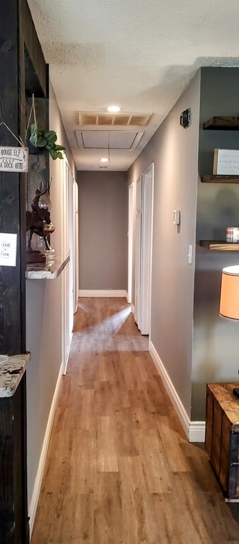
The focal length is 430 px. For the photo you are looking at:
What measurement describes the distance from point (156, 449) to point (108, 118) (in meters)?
2.68

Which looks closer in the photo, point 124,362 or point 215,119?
point 215,119

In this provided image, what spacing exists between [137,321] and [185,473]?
3234 millimetres

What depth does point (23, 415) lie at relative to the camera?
1.71 metres

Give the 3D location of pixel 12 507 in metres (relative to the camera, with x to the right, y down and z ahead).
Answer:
(-0.39, 0.87, 1.55)

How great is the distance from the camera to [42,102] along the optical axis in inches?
96.5

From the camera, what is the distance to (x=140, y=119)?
3.76 meters

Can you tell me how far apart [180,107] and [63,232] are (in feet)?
4.64

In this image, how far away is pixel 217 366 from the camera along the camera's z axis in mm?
2698

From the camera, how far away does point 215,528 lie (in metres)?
1.96

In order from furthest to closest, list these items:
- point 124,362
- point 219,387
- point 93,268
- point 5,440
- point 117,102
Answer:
point 93,268, point 124,362, point 117,102, point 219,387, point 5,440

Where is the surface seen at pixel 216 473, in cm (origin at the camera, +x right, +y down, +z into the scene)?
(52, 108, 228)

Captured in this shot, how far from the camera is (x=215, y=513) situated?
6.75ft

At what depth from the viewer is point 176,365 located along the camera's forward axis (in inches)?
127

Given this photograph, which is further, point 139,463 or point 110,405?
point 110,405

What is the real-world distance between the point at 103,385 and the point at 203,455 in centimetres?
128

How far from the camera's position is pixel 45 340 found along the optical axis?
2.53 metres

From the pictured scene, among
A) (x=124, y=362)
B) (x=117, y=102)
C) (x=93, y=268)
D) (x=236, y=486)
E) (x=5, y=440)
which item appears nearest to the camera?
(x=5, y=440)

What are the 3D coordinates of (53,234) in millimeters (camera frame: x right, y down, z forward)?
(-445, -247, 2875)

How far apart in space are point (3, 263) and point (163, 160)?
8.29 feet

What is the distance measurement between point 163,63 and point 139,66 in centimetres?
14

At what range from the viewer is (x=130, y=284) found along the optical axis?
6782mm

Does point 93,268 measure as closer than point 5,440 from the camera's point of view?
No
